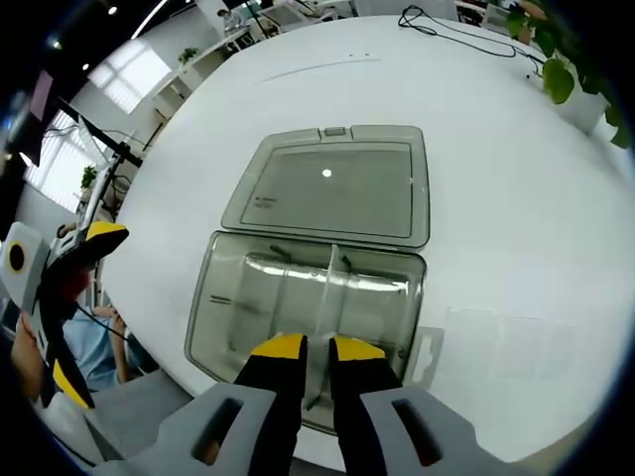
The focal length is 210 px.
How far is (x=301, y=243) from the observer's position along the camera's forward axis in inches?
5.59

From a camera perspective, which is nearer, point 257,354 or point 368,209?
point 257,354

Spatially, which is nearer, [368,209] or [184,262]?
[368,209]

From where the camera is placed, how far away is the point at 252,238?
6.25 inches

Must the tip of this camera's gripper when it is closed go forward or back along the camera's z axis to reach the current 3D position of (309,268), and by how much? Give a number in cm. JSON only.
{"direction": "forward", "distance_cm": 4.6}

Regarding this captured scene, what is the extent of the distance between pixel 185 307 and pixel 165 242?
12.5 cm

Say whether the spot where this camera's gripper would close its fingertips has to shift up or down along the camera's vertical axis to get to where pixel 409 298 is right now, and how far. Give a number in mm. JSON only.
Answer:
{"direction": "up", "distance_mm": 21}

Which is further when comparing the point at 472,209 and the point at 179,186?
the point at 179,186

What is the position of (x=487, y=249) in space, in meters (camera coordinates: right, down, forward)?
(0.135, 0.005, 0.127)

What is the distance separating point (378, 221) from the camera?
139 millimetres

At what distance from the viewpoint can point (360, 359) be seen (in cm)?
8.2

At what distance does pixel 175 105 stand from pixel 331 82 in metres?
4.736

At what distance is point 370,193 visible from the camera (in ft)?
0.496

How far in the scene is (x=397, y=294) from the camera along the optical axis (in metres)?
0.141

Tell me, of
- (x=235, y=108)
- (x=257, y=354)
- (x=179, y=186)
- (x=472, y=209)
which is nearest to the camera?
(x=257, y=354)

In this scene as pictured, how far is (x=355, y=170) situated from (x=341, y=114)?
4.62 inches

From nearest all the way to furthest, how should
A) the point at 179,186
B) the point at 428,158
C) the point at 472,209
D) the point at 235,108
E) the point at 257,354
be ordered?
the point at 257,354, the point at 472,209, the point at 428,158, the point at 179,186, the point at 235,108

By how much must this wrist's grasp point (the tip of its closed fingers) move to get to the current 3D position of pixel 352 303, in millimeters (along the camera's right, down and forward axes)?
(22, -17, 25)

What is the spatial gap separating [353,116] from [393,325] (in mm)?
228

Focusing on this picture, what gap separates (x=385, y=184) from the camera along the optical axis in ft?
0.492

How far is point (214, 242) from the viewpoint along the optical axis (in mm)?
159

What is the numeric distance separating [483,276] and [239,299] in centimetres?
21.1

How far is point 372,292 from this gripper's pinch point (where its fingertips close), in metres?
0.050

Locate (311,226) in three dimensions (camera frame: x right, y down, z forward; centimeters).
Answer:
(-0.5, -1.2, 15.3)

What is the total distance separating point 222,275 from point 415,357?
6.27 inches

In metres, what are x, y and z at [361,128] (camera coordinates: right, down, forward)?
(0.039, -0.104, 0.168)

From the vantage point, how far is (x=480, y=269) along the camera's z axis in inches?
4.93
